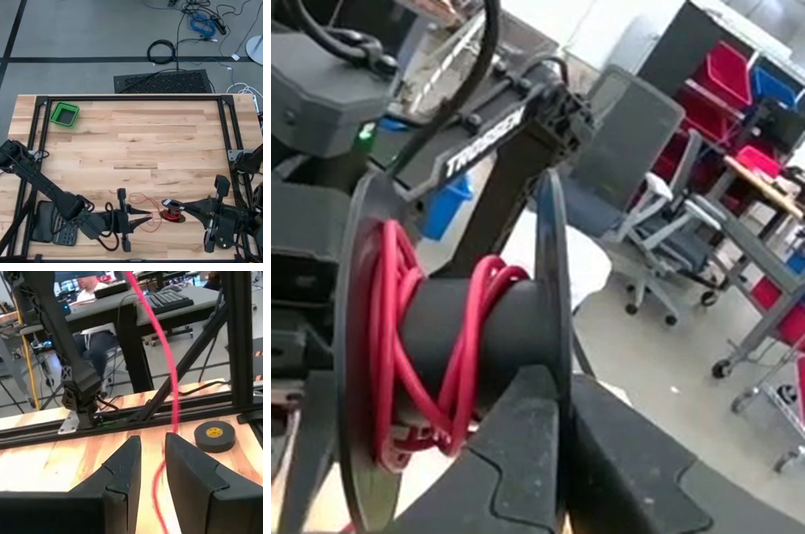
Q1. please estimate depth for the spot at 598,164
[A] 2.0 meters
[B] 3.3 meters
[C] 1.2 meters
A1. B

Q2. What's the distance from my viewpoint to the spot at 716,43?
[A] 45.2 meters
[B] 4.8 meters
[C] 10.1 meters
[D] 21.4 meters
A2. B

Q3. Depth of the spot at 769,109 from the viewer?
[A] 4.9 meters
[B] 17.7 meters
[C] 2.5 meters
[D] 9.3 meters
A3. A

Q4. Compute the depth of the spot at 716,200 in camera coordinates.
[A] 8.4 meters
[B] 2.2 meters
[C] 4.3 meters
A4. C

